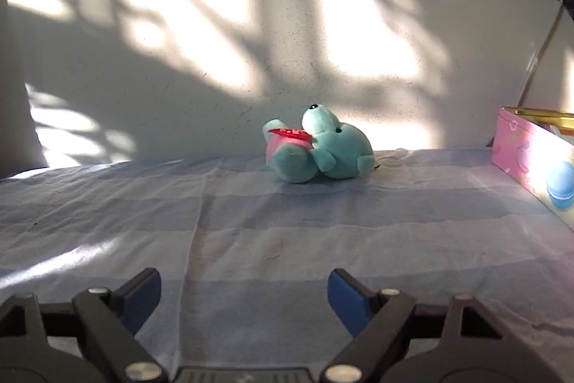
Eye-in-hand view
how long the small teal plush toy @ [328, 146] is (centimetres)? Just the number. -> 10.0
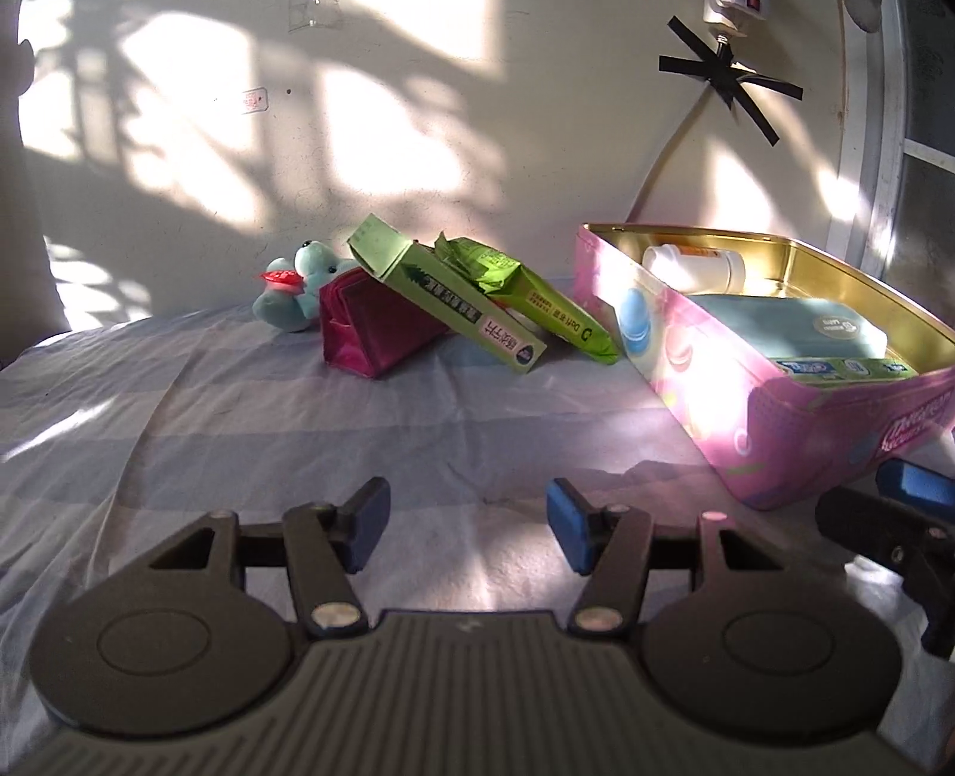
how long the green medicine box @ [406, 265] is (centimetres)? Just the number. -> 14.4
